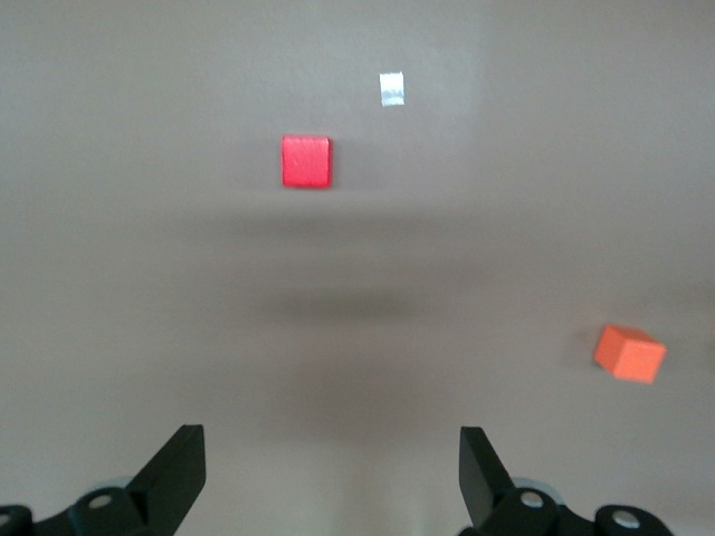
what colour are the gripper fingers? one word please black
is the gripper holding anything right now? no, the gripper is open and isn't holding or touching anything.
Estimate how far from the lens the orange cube seen at column 630, row 354 is. Give it in centimetres. Digits only. 50.7
Is the surface at column 208, row 427 farther from the camera than the surface at column 526, row 122? Yep.
What's the depth of the red cube seen at column 307, row 161 in this frame? Give it in centimetres. Digits only. 43.5
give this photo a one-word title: cubes
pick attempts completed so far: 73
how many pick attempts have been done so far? 73 pick attempts
Need to know the nearer one: the surface at column 189, row 41 or the surface at column 354, row 424. surface at column 189, row 41
